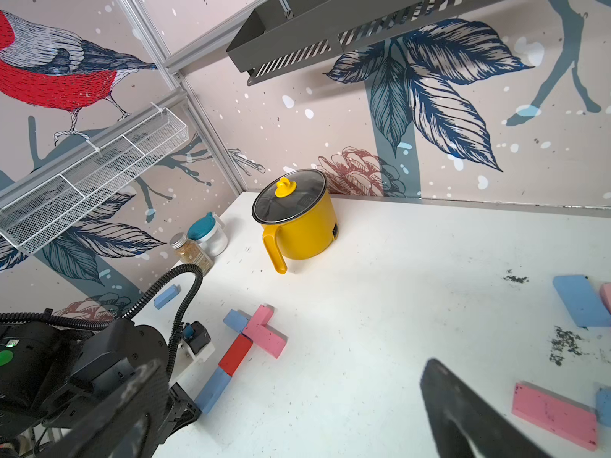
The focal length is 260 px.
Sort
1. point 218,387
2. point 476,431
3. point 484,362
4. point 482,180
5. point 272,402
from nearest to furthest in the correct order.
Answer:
point 476,431, point 484,362, point 272,402, point 218,387, point 482,180

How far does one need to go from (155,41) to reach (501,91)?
2.675 feet

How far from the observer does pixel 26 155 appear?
0.533m

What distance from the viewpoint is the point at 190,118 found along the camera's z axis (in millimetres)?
793

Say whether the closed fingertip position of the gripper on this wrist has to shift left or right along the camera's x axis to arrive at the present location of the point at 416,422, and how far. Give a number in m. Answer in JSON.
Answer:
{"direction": "right", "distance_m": 0.136}

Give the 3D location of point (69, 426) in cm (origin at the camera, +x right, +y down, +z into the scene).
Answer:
(-24.3, 18.9, 25.3)

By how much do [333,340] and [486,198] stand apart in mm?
401

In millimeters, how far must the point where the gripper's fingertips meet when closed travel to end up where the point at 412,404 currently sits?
315

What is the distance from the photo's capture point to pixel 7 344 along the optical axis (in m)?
0.230

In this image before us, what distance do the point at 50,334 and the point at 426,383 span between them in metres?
0.359

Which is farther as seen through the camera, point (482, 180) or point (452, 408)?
point (482, 180)

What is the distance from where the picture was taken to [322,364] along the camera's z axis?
40.5 cm

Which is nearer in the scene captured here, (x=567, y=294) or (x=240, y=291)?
(x=567, y=294)

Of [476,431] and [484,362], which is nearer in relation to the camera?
[476,431]

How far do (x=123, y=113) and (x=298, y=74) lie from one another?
485 mm

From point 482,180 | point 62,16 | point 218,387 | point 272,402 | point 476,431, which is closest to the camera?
point 476,431

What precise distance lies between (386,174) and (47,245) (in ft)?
2.688

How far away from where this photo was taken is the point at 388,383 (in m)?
0.357

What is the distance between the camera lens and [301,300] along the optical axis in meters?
0.501

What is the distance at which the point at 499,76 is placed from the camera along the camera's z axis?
1.328 ft

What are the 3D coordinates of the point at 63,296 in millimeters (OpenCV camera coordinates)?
(-606, 158, 614)

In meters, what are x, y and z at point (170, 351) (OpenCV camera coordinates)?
(-0.181, 0.152, 0.334)

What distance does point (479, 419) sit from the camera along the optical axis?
2.76 inches

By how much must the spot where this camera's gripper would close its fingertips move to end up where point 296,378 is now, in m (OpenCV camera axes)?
(-0.011, 0.168, 0.307)

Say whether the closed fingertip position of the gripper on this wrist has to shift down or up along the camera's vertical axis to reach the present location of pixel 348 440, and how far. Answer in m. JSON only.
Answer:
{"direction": "down", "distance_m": 0.199}

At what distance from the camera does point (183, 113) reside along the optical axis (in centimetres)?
76.9

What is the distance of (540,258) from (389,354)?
10.36 inches
